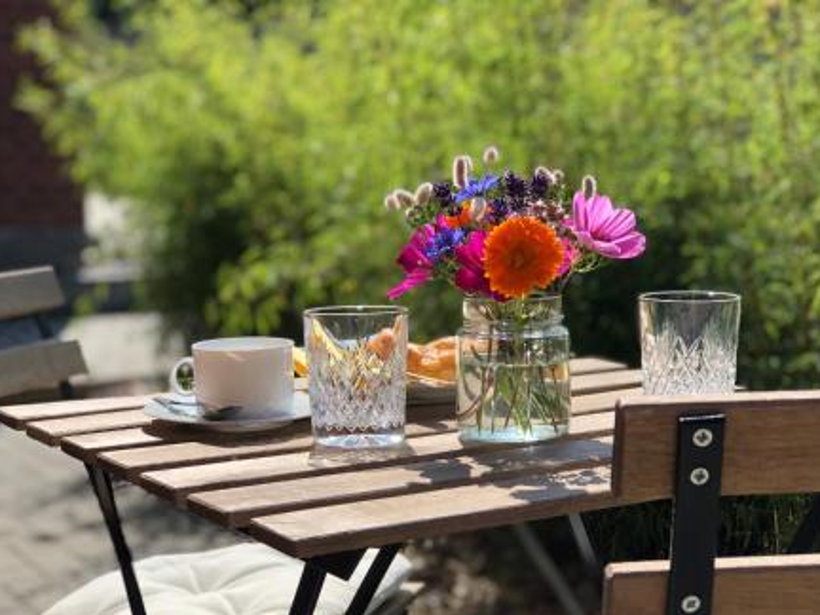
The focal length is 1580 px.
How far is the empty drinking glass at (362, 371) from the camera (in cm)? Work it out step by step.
Opposite edges: (355, 305), (355, 453)
True size ≈ 19.2 cm
Size in the image = 453 − 305 = 148 px
Distance from the camera = focal length × true size / size in the image = 1580 × 19.2 / 148 = 205.0 cm
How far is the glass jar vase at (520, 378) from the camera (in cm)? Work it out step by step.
Opposite edges: (515, 300), (515, 443)
True size ≈ 18.7 cm
Size in the image = 443 − 300 = 143 px
Distance from the camera = focal length × true size / size in the image = 1580 × 18.7 / 143 = 206.6 cm
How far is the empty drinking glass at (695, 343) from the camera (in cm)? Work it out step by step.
Opposite edges: (689, 290), (689, 395)
True size ≈ 14.7 cm
Size in the image = 395 − 290 = 105 px
Distance from the camera = focal length × true size / size in the image = 1580 × 14.7 / 105 = 221.2 cm
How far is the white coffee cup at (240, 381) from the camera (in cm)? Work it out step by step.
Opposite edges: (170, 376), (293, 376)
True size ≈ 16.9 cm
Size in the image = 293 − 170 = 123 px
Distance from the camera = focal length × true size / size in the image = 1580 × 16.9 / 123 = 217.1 cm
